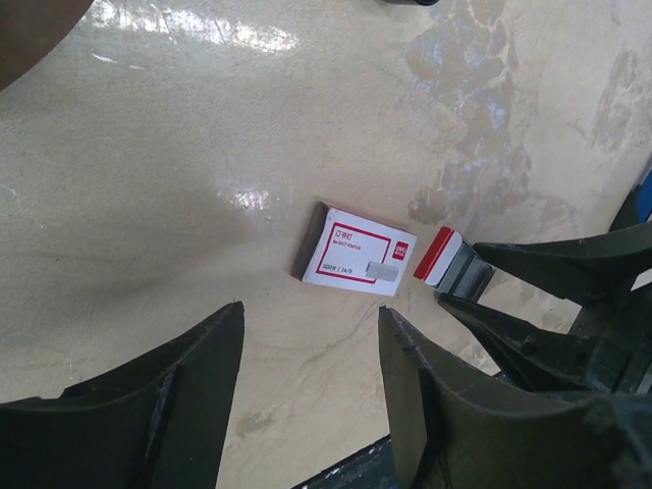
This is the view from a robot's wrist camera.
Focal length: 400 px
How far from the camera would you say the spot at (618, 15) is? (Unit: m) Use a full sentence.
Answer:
In this image, the depth of the spot at (618, 15) is roughly 0.295 m.
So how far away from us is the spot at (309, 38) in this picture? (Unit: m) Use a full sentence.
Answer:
From the viewpoint of this photo, the spot at (309, 38) is 0.163 m away.
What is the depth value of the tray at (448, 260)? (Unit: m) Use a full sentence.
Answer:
In this image, the depth of the tray at (448, 260) is roughly 0.258 m.
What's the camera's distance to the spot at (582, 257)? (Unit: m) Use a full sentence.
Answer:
The camera sees the spot at (582, 257) at a depth of 0.213 m.
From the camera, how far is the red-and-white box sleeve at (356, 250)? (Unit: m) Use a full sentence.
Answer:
The estimated depth of the red-and-white box sleeve at (356, 250) from the camera is 0.204 m.
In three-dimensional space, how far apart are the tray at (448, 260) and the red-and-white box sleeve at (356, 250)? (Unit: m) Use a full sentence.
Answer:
A string stretched from the tray at (448, 260) to the red-and-white box sleeve at (356, 250) would measure 0.084 m.
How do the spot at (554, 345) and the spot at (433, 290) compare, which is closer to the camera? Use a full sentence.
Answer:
Out of the spot at (554, 345) and the spot at (433, 290), closest to the camera is the spot at (554, 345).
